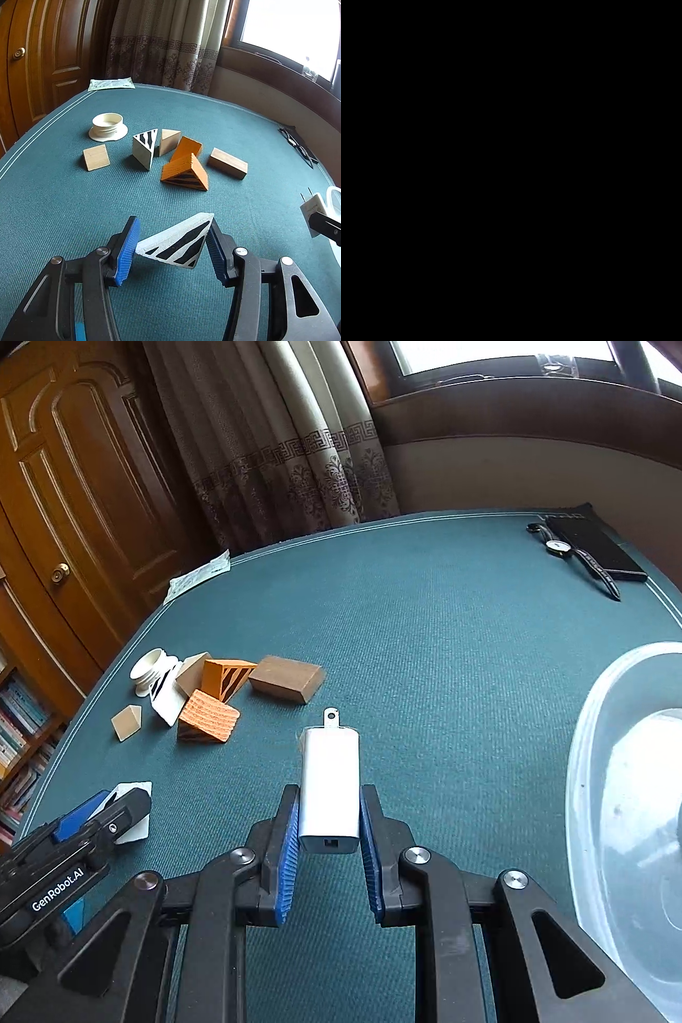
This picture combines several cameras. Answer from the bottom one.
Operator: If I'm looking through this camera, how far away is the charger at pixel 331,787?
Robot: 105 millimeters.
Operator: Which would the camera see as farther away: the watch at pixel 558,548 or the point at 406,848?
Robot: The watch at pixel 558,548 is more distant.
Operator: What is the depth value of the point at 87,679?
Robot: Its depth is about 924 millimeters.
